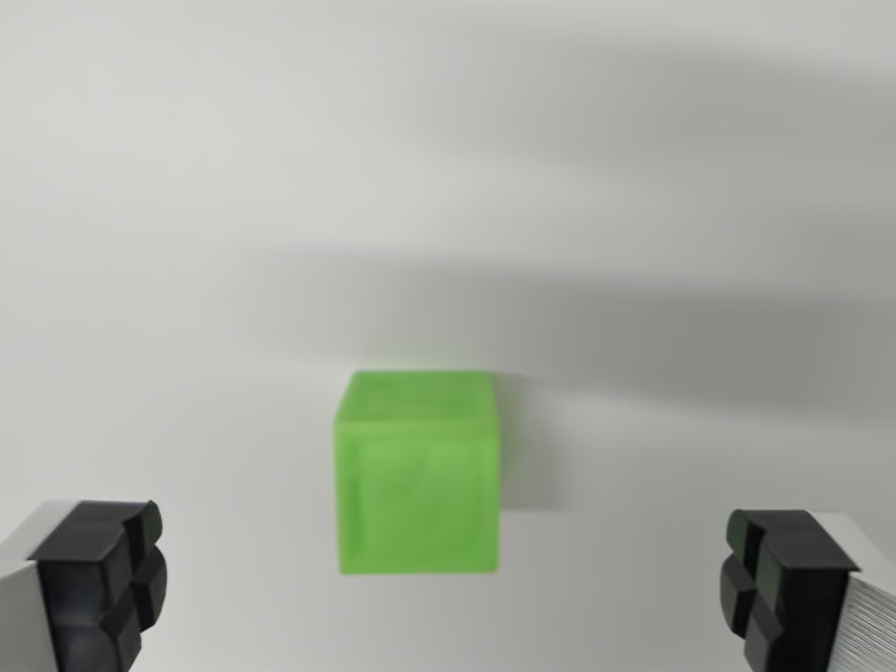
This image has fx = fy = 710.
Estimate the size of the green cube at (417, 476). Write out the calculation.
Physical size ≈ 6.9 cm
Endpoints: (416, 373), (418, 572)
Apparent size = √((418 - 416)² + (572 - 373)²) = 199 px
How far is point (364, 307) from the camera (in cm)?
26.2
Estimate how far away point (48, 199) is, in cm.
25.3
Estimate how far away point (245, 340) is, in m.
0.265
